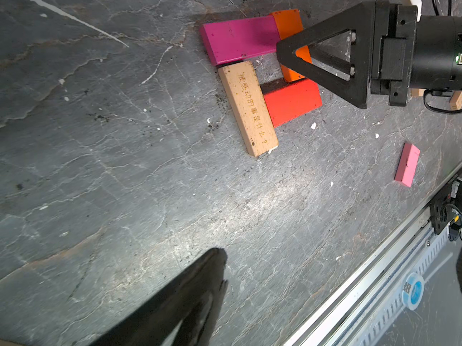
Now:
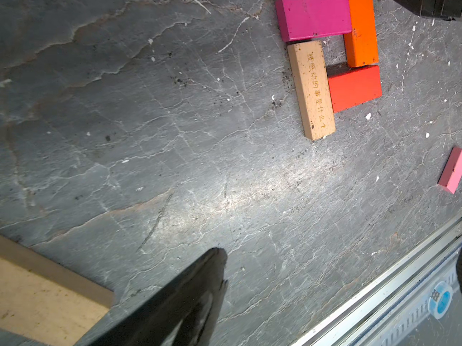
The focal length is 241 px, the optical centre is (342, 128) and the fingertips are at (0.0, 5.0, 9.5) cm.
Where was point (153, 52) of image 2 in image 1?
[66, 92]
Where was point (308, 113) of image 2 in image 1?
[246, 131]
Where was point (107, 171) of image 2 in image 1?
[22, 221]
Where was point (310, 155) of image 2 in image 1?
[257, 172]
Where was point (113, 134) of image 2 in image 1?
[25, 181]
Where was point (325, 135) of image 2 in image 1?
[268, 149]
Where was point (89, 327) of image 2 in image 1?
out of view
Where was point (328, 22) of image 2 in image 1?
[257, 43]
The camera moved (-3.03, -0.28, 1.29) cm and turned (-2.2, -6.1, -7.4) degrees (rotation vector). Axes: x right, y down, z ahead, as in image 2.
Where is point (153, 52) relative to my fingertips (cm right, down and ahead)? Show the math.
Match in image 1: (66, 92)
Lens distortion: small
Without the rotation = (66, 92) rotated by (2.2, 6.1, 7.4) degrees = (124, 56)
Parallax in x = 124 − 153 = -29 px
Pixels from centre = 124 − 342 = -218 px
Depth = (focal length × move right − pixels from centre × move ahead) ÷ parallax = (241 × (-3.03) − (-218) × 1.29) ÷ (-29) = (-730.23 − (-281.22)) ÷ (-29) = -449.01 ÷ (-29) = 15.5 cm
Right of the camera ≈ -12.2 cm
Down from the camera ≈ -4.6 cm
Offset = (right, down, depth) − fingertips = (-12.2, -4.6, 15.5) − (0.0, 5.0, 9.5) = (-12.2, -9.6, 6.0) cm
Is that point where the fingertips would close? no
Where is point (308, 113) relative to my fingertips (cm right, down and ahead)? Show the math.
Match in image 1: (246, 131)
Lens distortion: small
Without the rotation = (246, 131) rotated by (2.2, 6.1, 7.4) degrees = (275, 111)
Parallax in x = 275 − 308 = -33 px
Pixels from centre = 275 − 342 = -67 px
Depth = (focal length × move right − pixels from centre × move ahead) ÷ parallax = (241 × (-3.03) − (-67) × 1.29) ÷ (-33) = (-730.23 − (-86.43)) ÷ (-33) = -643.8 ÷ (-33) = 19.5 cm
Right of the camera = (x − centre x) × depth ÷ focal length = (308 − 342) × 19.5 ÷ 241 = -2.8 cm
Down from the camera = (y − centre y) × depth ÷ focal length = (113 − 128) × 19.5 ÷ 241 = -1.2 cm
Offset = (right, down, depth) − fingertips = (-2.8, -1.2, 19.5) − (0.0, 5.0, 9.5) = (-2.8, -6.2, 10.0) cm
Is that point where the fingertips would close? no
